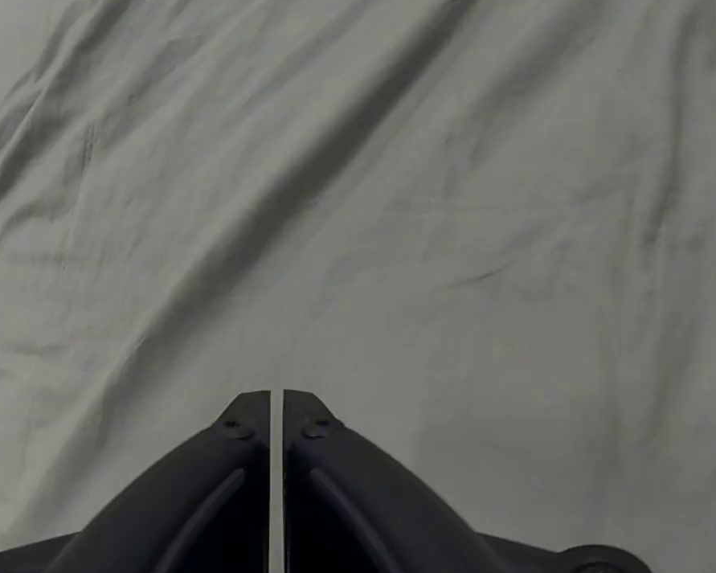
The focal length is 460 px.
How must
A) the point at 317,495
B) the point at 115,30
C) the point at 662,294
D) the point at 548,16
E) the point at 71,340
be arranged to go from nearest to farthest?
the point at 317,495, the point at 662,294, the point at 548,16, the point at 71,340, the point at 115,30

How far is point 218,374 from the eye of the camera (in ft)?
0.596

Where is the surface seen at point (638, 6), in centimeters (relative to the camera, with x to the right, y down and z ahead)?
(13.9, -12.1, 16.4)

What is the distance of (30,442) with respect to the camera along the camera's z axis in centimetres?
19.7

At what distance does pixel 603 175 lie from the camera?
0.522ft

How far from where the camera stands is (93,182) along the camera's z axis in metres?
0.218

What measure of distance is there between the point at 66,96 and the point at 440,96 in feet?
0.785

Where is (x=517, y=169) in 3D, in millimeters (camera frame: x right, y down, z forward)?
(63, -43, 168)

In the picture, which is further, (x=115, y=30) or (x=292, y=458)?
(x=115, y=30)

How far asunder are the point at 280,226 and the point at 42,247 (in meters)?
0.154

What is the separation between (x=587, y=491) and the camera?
14.0cm

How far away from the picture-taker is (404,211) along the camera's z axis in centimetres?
17.6

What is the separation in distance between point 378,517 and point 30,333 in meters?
0.233

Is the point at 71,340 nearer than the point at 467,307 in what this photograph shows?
No

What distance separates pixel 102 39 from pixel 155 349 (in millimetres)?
219

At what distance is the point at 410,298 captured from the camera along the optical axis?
6.65 inches

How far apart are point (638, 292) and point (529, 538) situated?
3.63 inches

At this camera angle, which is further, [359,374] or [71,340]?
[71,340]

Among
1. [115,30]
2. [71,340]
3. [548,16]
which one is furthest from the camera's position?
[115,30]

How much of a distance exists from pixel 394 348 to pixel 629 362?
8.6cm

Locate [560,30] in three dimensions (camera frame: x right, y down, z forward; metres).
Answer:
(0.096, -0.108, 0.172)

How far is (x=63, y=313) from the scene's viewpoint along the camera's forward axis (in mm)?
208

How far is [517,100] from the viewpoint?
172 mm
